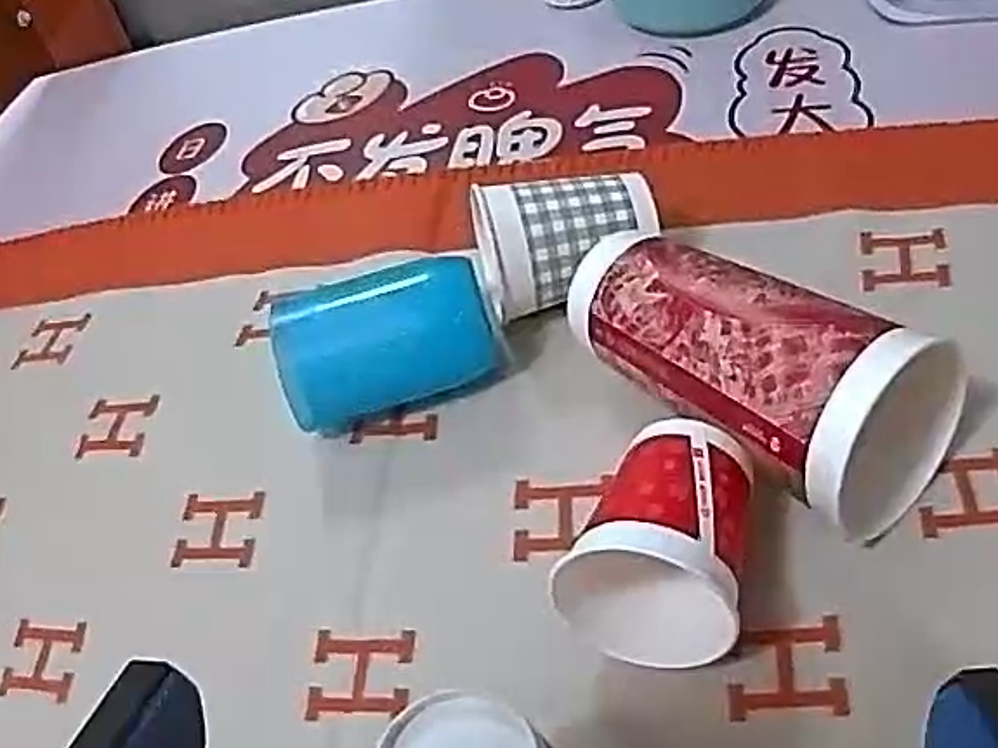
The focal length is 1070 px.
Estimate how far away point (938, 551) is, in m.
0.428
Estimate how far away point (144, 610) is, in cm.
49.1
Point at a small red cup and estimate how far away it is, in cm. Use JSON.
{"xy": [667, 547], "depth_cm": 37.7}
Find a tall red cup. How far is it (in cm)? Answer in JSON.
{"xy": [762, 382], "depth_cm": 41.7}
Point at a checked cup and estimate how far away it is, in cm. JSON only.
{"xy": [563, 238], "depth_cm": 52.8}
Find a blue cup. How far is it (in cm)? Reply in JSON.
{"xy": [384, 347], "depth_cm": 50.9}
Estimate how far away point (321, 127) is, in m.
0.762
